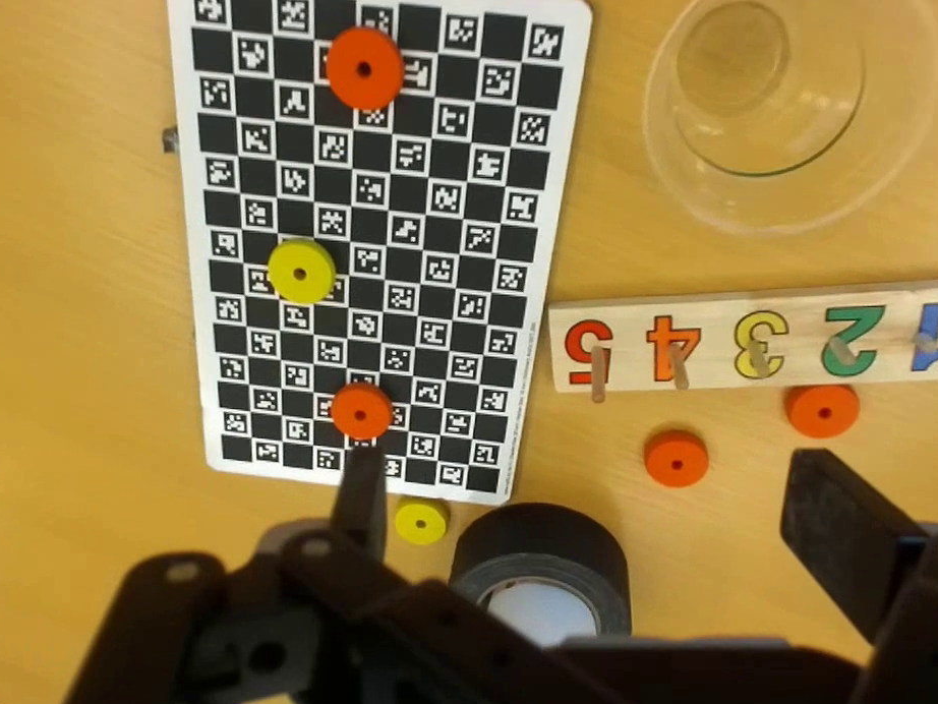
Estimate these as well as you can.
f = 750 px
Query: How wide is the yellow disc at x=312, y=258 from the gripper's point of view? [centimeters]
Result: Just about 3.8 centimeters.
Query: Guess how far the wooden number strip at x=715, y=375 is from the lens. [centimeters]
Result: 41.2 centimeters or so.
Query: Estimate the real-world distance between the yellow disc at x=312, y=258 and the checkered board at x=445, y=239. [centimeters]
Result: roughly 7.2 centimeters
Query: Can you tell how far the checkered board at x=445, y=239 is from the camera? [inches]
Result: Around 15.7 inches.
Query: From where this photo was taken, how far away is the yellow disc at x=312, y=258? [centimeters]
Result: 40.1 centimeters, roughly.
